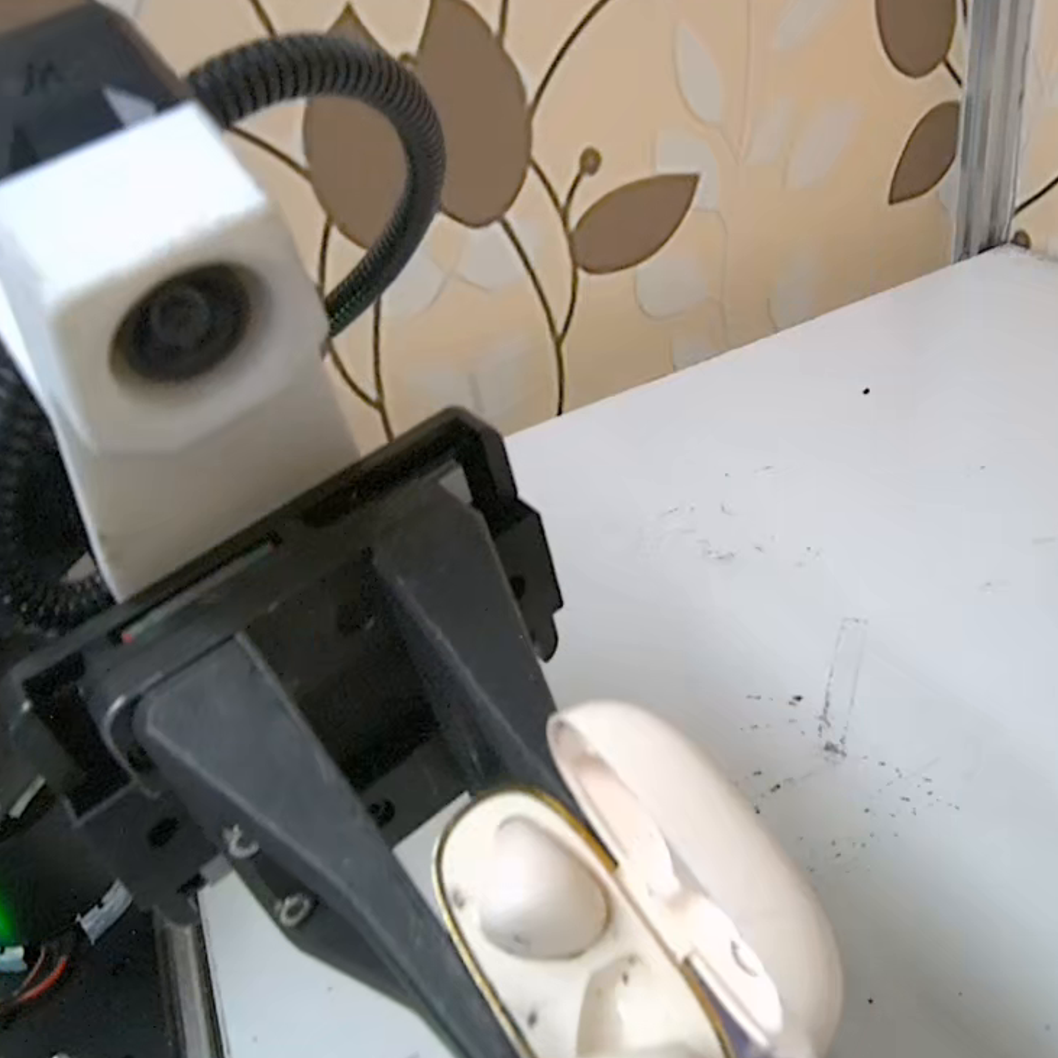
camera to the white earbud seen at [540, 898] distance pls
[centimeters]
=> 13.4
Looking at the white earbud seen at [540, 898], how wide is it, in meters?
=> 0.018
